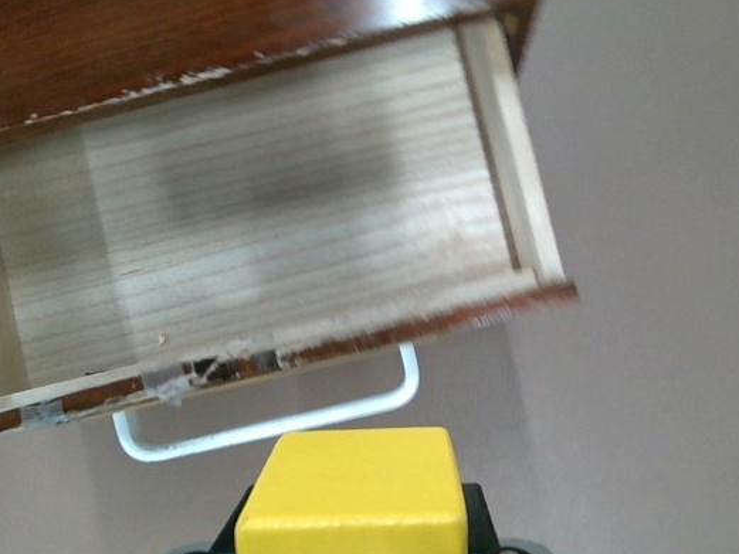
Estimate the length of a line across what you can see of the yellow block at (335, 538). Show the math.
True size ≈ 4.8 cm
Endpoints: (236, 538), (465, 538)
Apparent size = 465 - 236 = 229 px
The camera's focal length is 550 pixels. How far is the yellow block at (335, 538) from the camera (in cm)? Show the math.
Distance from the camera = focal length * true size / apparent size = 550 * 4.8 / 229 = 11.5 cm
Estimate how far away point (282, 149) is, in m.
0.324
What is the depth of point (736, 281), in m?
0.421
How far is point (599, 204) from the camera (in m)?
0.431
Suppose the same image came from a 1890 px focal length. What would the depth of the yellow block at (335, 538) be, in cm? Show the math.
Distance from the camera = focal length * true size / apparent size = 1890 * 4.8 / 229 = 39.6 cm
